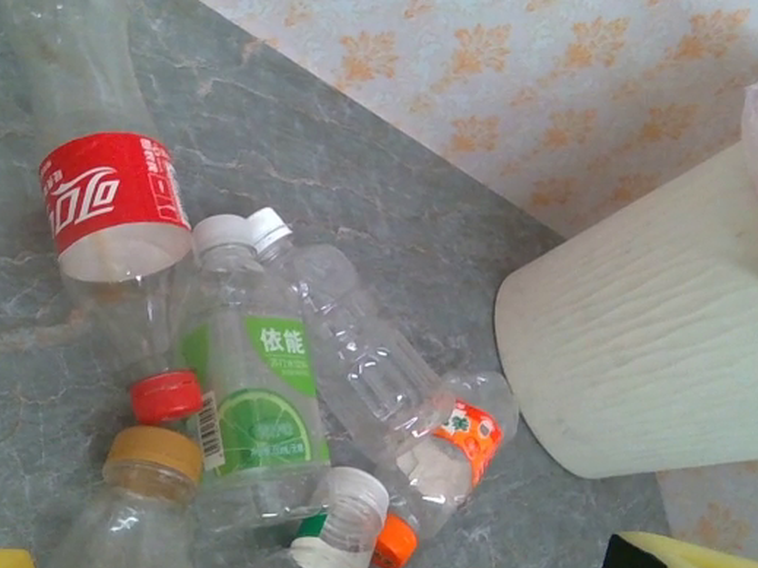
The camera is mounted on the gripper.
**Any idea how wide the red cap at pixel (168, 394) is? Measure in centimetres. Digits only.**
2.0

